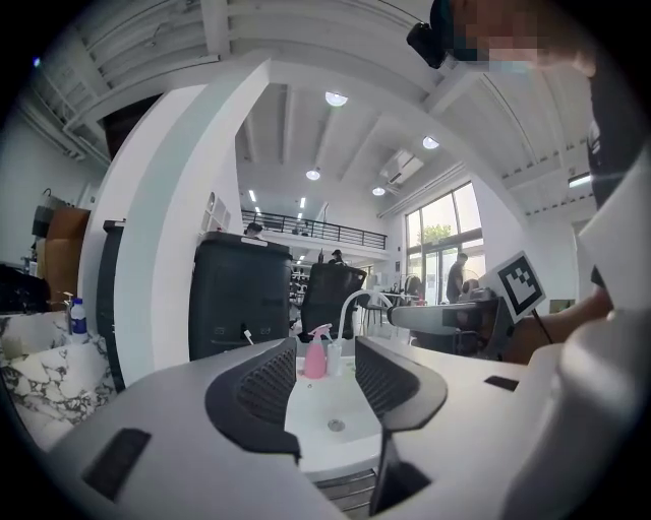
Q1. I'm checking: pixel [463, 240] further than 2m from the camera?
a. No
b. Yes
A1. b

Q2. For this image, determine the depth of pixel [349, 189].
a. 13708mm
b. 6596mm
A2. b

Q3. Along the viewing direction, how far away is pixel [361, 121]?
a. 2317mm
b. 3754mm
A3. b

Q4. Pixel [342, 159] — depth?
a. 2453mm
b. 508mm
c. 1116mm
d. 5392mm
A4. d

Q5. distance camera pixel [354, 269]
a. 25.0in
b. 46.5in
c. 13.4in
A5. b

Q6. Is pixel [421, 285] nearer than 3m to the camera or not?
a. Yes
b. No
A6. b

